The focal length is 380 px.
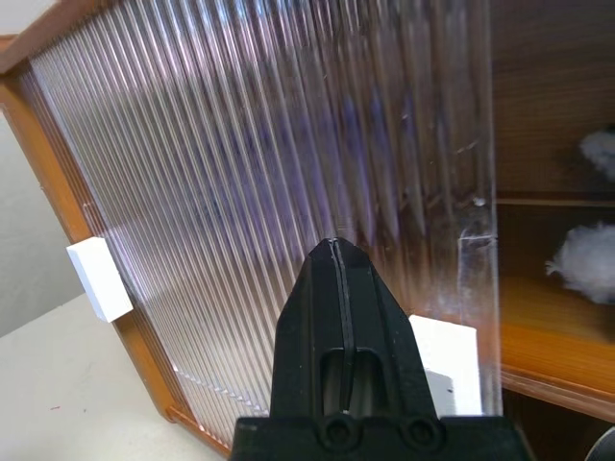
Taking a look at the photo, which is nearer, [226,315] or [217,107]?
[217,107]

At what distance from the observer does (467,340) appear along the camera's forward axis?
0.117 metres

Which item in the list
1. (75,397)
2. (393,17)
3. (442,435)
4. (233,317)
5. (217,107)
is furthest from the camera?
(75,397)

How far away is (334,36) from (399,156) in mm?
37

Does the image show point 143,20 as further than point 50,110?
No

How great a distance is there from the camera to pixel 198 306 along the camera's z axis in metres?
0.205

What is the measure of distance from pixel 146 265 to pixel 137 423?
23.1cm

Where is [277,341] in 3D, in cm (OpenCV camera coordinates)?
(-0.5, 2.2, 7.3)

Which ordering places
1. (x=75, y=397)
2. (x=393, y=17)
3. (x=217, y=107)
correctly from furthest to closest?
(x=75, y=397)
(x=217, y=107)
(x=393, y=17)

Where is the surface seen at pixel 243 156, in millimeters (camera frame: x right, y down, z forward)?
(-21, -27, 139)

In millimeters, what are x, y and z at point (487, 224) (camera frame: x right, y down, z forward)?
(50, -1, 100)

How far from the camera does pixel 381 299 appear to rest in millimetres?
79

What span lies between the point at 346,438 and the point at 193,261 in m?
0.147

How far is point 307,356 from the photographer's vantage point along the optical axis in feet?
0.222

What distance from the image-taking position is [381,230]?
119 millimetres

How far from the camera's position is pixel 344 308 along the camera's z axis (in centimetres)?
7.6

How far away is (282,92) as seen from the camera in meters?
0.118

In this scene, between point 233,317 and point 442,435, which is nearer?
point 442,435

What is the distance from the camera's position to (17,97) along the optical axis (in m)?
0.211

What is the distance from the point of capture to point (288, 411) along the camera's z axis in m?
0.062

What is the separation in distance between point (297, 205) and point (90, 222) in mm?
163

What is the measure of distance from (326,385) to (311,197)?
0.072m

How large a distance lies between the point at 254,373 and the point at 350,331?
0.476 feet
